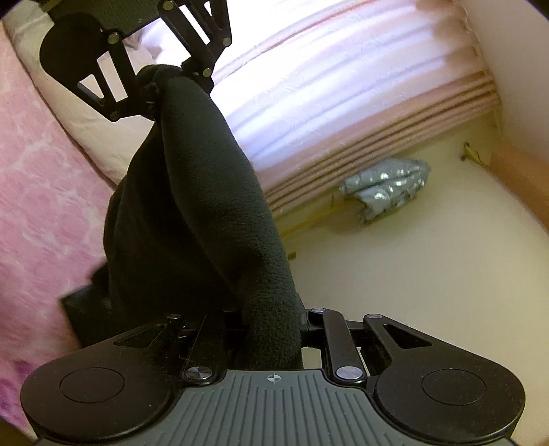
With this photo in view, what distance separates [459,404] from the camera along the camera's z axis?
0.127 feet

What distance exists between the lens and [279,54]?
4.925ft

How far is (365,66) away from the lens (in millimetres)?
1621

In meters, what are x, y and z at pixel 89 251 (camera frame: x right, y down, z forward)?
(-0.513, 0.033, 0.556)

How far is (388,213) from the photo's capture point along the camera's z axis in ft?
8.390

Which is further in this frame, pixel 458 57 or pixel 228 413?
pixel 458 57

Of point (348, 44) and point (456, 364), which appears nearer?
point (456, 364)

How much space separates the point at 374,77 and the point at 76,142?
2099 millimetres

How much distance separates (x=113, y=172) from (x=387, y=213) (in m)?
2.552

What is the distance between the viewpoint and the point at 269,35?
137.9 centimetres

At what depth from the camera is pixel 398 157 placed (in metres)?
2.428

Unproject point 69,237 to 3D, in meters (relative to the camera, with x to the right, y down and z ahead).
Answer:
(-0.556, -0.006, 0.513)

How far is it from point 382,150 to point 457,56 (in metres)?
1.327

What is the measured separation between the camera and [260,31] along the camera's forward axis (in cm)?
134.1

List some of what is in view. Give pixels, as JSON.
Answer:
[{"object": "cream floor", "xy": [412, 274]}, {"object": "pink curtain", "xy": [343, 103]}]

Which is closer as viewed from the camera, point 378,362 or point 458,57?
point 378,362

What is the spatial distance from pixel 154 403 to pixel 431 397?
0.064m

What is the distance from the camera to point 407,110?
6.459 feet
